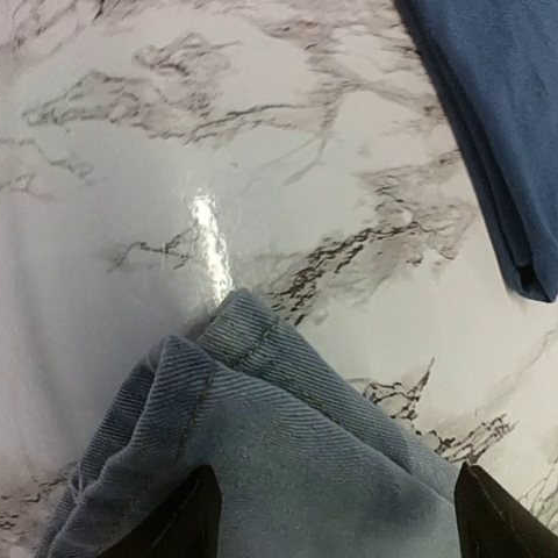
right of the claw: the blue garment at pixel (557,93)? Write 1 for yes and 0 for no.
1
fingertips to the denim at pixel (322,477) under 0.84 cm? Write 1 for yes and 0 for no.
0
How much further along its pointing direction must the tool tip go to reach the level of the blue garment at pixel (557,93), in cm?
about 11.1 cm
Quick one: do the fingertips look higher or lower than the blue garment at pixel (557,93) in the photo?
lower
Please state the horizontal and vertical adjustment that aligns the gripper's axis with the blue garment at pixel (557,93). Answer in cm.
right: 10.4 cm, up: 10.8 cm
